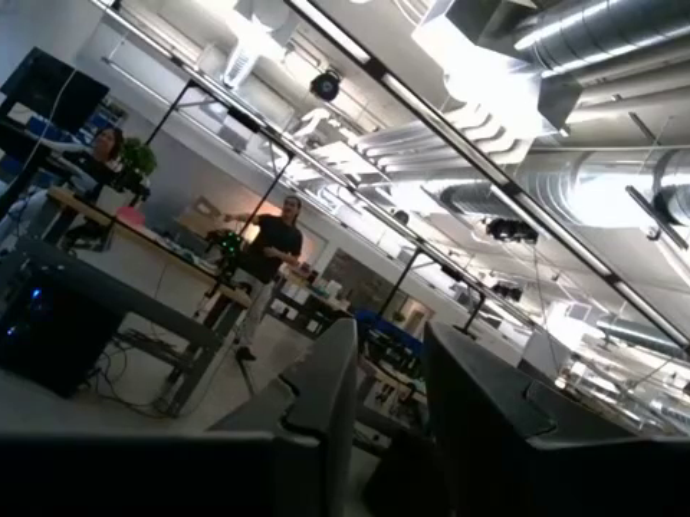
[request] For this image, is the surface at column 374, row 243 less than 3 m away from the camera?
[reply] no
[request] Is the surface at column 183, row 297 in excess of 1 m from the lens?
[reply] yes
[request] Work out whether the surface at column 199, row 368 or the surface at column 454, row 262 is the more distant one.
[reply] the surface at column 454, row 262
[request] Which sits further from the lens, the surface at column 531, row 174 or the surface at column 585, row 312?
[reply] the surface at column 585, row 312
